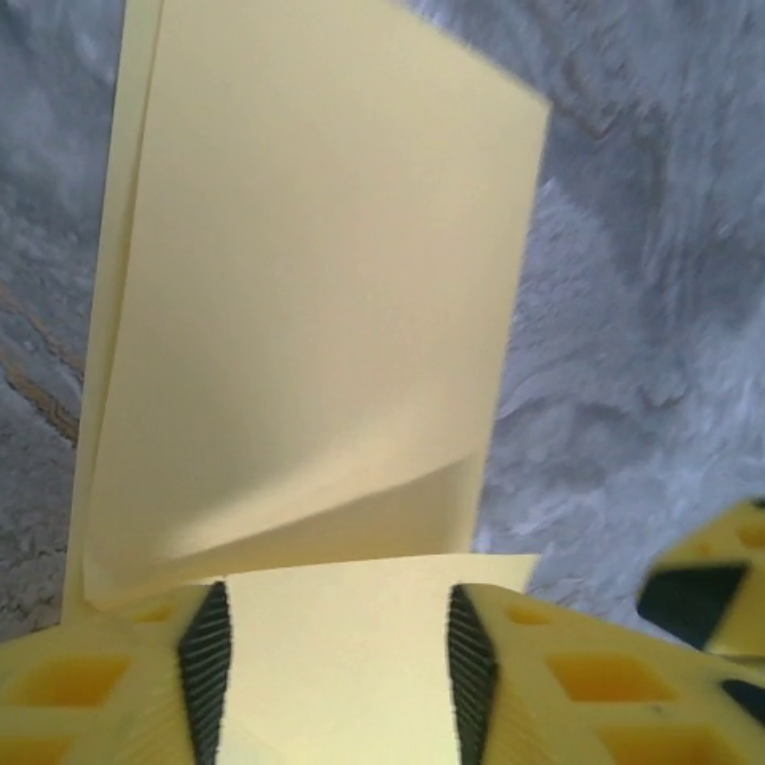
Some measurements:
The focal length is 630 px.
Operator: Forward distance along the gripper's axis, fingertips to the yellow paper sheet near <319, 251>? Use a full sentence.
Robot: The axial distance from the jaws to the yellow paper sheet near <319, 251> is 3.8 centimeters.
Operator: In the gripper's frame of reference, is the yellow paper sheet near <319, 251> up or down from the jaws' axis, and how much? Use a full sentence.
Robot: For the arm to point straight at the yellow paper sheet near <319, 251>, its up/down shift in the tool frame is 4.6 centimeters up.
